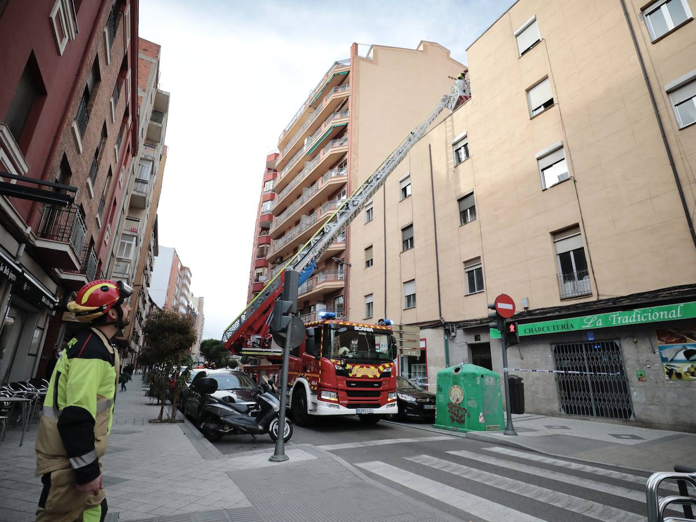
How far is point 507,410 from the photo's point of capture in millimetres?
8455

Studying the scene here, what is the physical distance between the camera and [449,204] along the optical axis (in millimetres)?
18425

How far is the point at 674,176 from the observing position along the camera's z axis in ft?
34.3

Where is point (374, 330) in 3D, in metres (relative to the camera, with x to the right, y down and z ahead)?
(0.72, 1.88, 10.11)

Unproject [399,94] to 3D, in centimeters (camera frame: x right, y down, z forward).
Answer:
(420, -1361, 3070)

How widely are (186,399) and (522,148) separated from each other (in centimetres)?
1543

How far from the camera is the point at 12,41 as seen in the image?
6.09 meters

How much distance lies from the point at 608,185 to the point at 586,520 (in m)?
11.2

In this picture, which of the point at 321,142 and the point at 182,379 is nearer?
the point at 182,379

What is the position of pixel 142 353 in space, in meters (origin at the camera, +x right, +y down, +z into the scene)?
(-12.81, 5.76, 23.23)

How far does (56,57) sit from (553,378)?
1603 cm

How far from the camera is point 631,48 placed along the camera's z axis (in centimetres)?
1220

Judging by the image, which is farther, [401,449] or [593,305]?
[593,305]

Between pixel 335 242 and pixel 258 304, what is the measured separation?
13711 mm

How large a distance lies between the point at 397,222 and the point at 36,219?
55.2 ft

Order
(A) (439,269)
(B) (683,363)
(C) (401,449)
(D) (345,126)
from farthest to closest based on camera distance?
(D) (345,126) > (A) (439,269) > (B) (683,363) > (C) (401,449)

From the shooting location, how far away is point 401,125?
99.6 ft

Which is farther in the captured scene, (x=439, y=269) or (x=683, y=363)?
(x=439, y=269)

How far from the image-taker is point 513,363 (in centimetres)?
1377

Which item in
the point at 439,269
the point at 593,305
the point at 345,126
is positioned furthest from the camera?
the point at 345,126

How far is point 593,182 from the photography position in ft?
40.8

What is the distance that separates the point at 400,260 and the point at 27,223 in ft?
53.4

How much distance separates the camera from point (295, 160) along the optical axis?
120 feet
